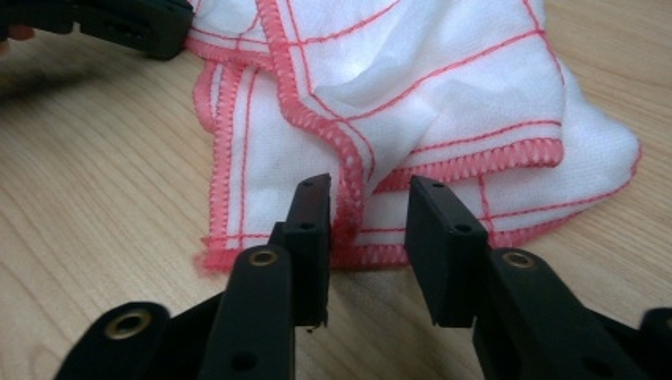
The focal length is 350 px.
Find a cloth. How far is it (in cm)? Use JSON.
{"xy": [384, 91], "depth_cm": 11.4}
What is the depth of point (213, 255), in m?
0.112
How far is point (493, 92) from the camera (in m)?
0.107
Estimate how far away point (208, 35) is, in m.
0.155
